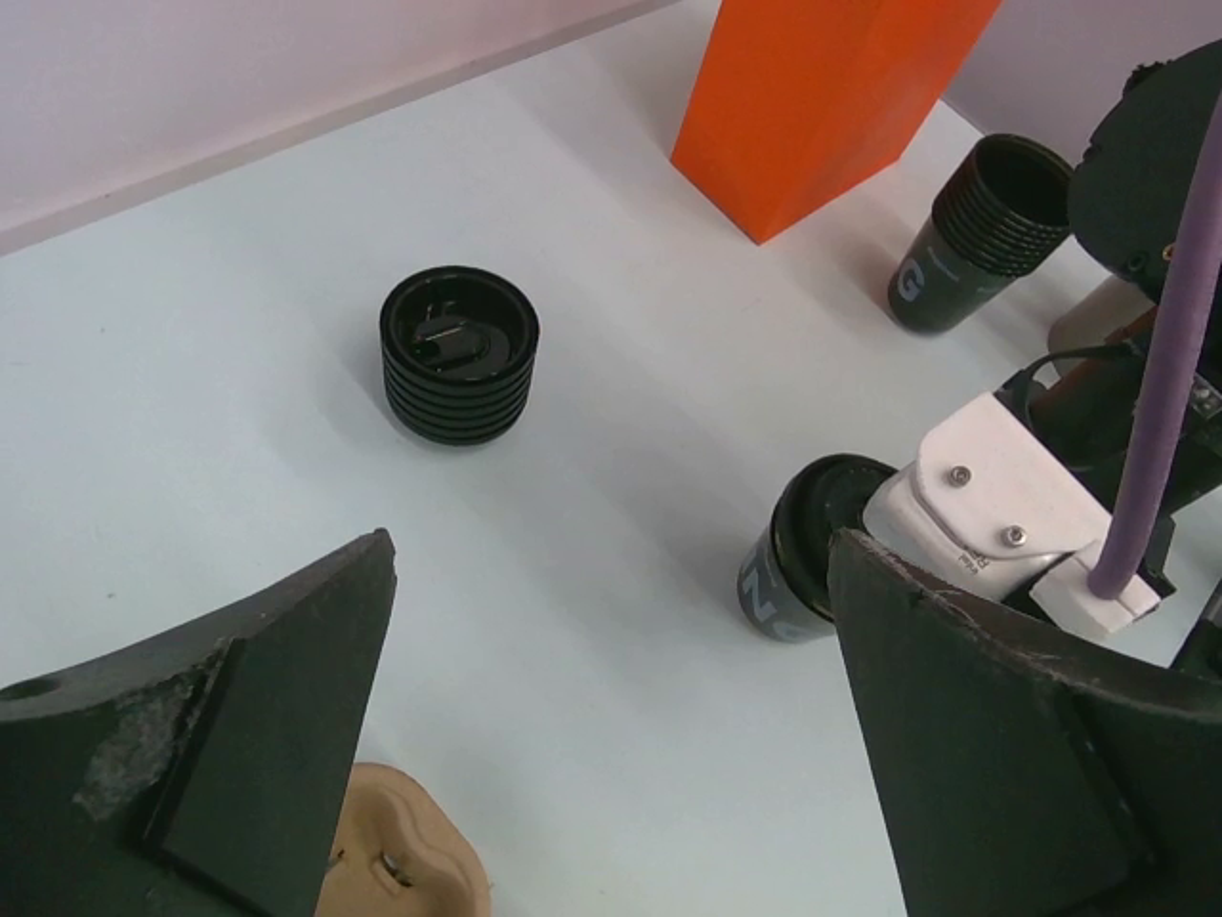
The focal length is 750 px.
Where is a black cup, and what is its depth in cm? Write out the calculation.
Location: (999, 218)
Edges: (934, 206), (1026, 274)
Size in the image = √((1026 - 934)² + (274 - 206)²) = 114 px
True size ≈ 8.0 cm
Depth = focal length × true size / size in the image = 750 × 8.0 / 114 = 52.6 cm
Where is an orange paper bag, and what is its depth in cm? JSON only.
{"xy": [816, 90], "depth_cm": 50.1}
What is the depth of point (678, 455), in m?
0.51
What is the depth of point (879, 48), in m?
0.47
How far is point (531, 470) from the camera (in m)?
0.48
